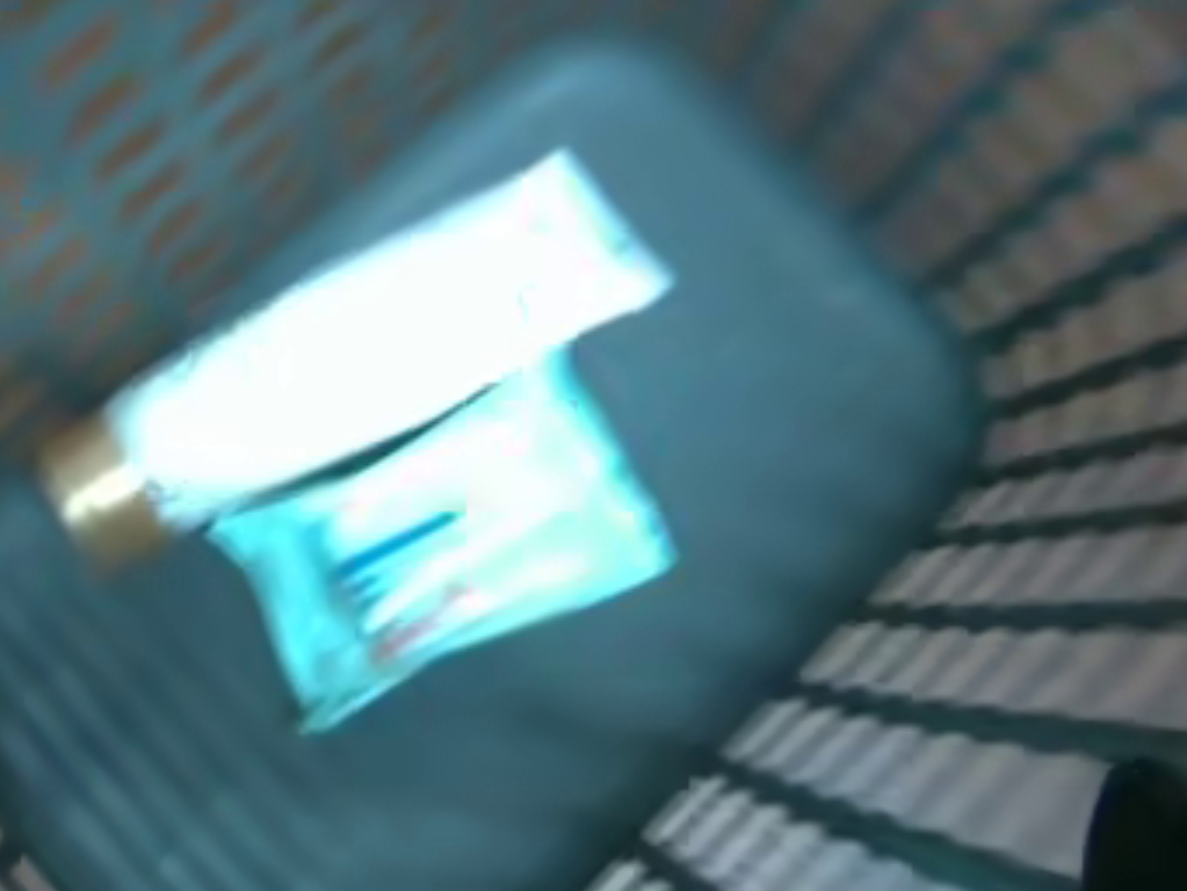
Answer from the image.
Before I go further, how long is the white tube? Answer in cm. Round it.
20 cm
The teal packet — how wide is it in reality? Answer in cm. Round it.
7 cm
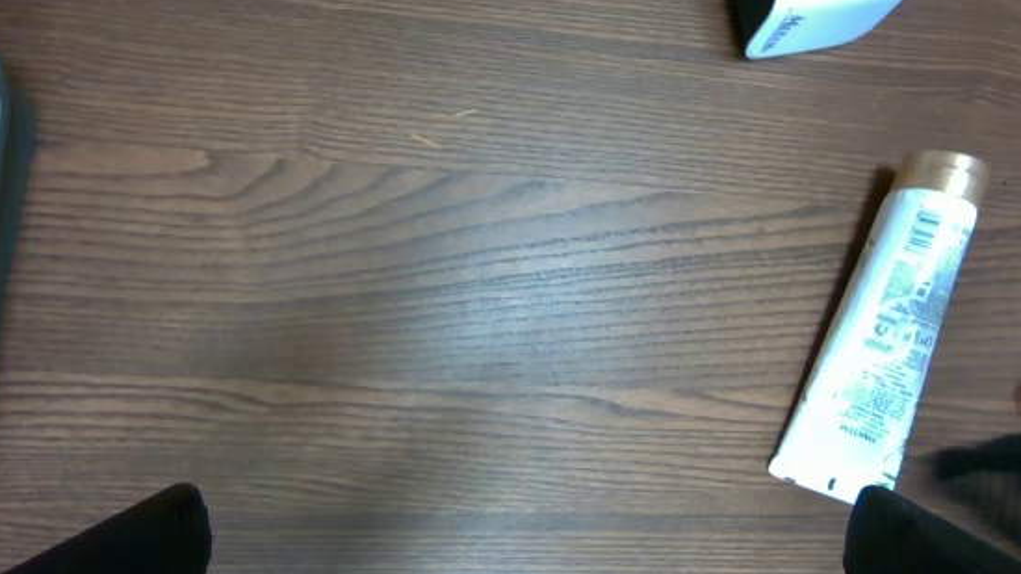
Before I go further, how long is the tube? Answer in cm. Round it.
21 cm
